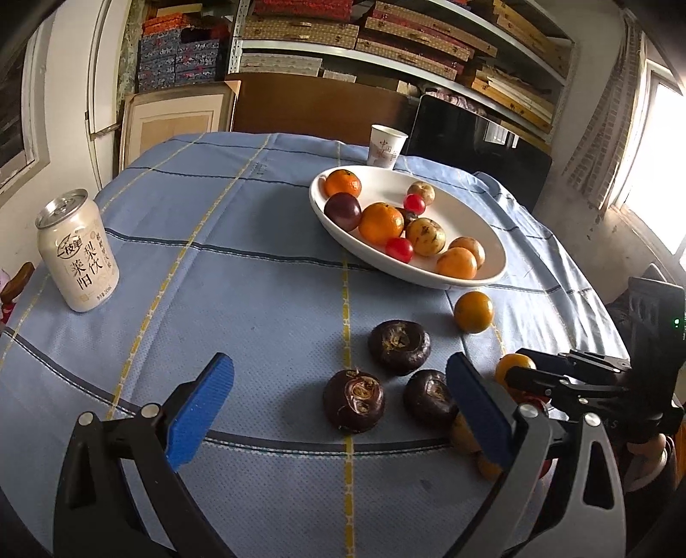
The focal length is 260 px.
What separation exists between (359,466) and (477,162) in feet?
4.837

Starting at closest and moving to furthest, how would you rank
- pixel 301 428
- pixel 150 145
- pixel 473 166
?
pixel 301 428, pixel 150 145, pixel 473 166

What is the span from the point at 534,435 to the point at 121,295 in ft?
0.900

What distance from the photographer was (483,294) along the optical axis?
21.0 cm

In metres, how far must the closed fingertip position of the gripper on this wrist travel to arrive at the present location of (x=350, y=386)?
0.032

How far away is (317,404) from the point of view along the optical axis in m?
0.155

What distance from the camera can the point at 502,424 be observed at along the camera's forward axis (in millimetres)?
62

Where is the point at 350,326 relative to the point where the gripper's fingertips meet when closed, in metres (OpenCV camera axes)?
(0.009, -0.001, 0.074)

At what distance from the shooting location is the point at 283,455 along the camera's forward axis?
0.127m

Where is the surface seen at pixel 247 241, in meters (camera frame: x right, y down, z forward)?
(-0.092, -0.042, 0.252)

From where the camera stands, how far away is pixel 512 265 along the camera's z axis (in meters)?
0.341

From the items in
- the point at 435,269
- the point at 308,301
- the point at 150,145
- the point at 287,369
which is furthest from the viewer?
the point at 150,145

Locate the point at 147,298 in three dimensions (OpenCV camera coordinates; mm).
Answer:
(-159, 12, 177)

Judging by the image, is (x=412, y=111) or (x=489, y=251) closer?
(x=489, y=251)

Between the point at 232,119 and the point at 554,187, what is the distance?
187.9 cm

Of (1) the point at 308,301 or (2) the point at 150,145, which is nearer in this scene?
(1) the point at 308,301

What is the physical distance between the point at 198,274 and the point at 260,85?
3.942 ft

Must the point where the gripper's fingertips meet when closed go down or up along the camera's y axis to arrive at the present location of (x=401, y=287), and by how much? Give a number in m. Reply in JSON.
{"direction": "up", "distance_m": 0.031}

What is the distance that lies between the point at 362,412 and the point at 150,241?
25.5 cm

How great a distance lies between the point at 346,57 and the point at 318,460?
4.572 feet

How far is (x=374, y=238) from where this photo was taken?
25.7 cm

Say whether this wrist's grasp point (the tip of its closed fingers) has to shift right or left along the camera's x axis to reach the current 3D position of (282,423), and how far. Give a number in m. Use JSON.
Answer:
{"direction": "left", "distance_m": 0.034}

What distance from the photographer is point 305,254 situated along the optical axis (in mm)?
255

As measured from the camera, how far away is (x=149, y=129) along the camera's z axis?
88.5cm

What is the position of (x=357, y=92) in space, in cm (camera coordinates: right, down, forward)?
(8.5, -90.2, 101.5)

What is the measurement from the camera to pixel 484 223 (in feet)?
1.109

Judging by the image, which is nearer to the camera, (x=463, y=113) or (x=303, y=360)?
(x=303, y=360)
